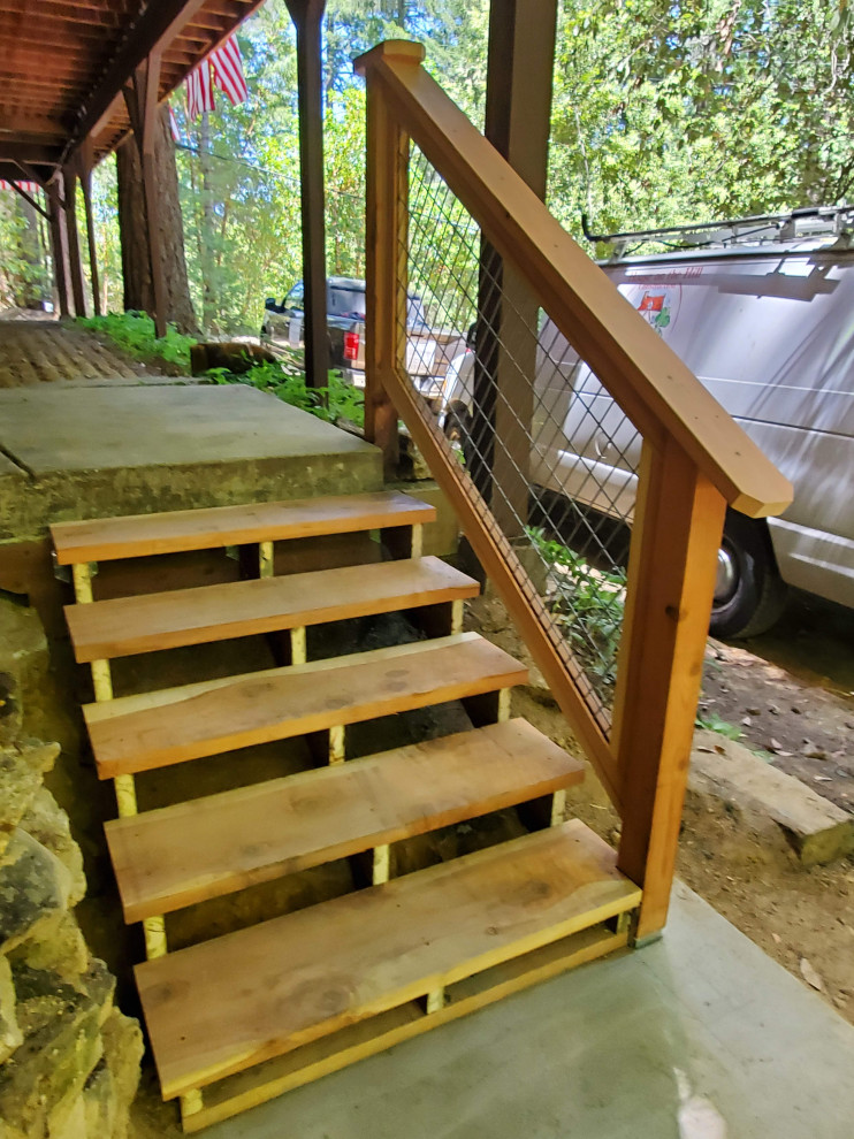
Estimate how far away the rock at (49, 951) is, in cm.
117.9
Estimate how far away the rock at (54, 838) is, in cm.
129.7
